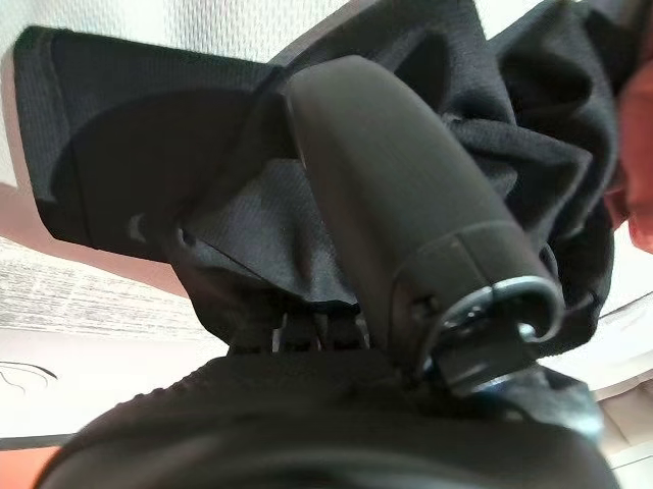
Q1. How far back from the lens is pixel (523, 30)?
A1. 6.1 in

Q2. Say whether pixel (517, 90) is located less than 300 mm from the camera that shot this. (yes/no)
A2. Yes

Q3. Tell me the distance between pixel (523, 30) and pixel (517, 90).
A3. 1.1 in

